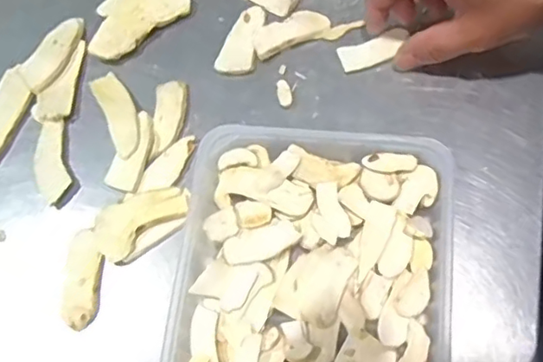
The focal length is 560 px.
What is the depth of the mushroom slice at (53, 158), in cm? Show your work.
Edges: (46, 121), (57, 206)
Physical size: about 5.7 cm
Apparent size = sqrt((57 - 46)^2 + (206 - 121)^2) = 86 px
Depth = focal length * physical size / apparent size = 560 * 5.7 / 86 = 37.1 cm
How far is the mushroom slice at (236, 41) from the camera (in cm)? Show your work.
Edges: (260, 7), (227, 75)
Physical size: about 5.4 cm
Apparent size = sqrt((260 - 227)^2 + (75 - 7)^2) = 76 px
Depth = focal length * physical size / apparent size = 560 * 5.4 / 76 = 39.8 cm
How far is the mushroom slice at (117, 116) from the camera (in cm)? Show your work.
Edges: (101, 76), (132, 154)
Physical size: about 5.7 cm
Apparent size = sqrt((132 - 101)^2 + (154 - 76)^2) = 84 px
Depth = focal length * physical size / apparent size = 560 * 5.7 / 84 = 38.0 cm
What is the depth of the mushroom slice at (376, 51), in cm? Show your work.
Edges: (338, 58), (408, 35)
Physical size: about 5.3 cm
Apparent size = sqrt((408 - 338)^2 + (58 - 35)^2) = 74 px
Depth = focal length * physical size / apparent size = 560 * 5.3 / 74 = 40.1 cm
